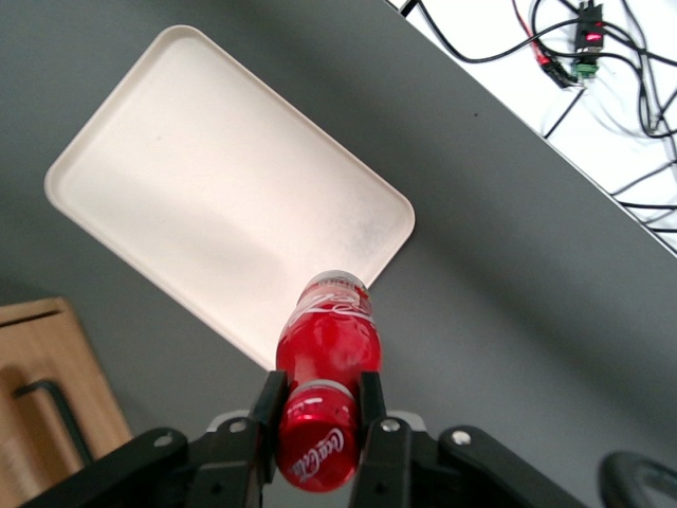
<question>How much distance separates the camera from the tray @ (189, 201)?
A: 0.285 metres
B: 0.494 metres</question>
<answer>B</answer>
<question>Point (8, 238) or the coke bottle @ (324, 407), farther from camera?
A: point (8, 238)
B: the coke bottle @ (324, 407)</question>
<answer>A</answer>
<question>How far would I have to move to get from point (580, 170) to the coke bottle @ (324, 407) in a straight line?
A: 0.540 metres
B: 0.312 metres</question>
<answer>A</answer>
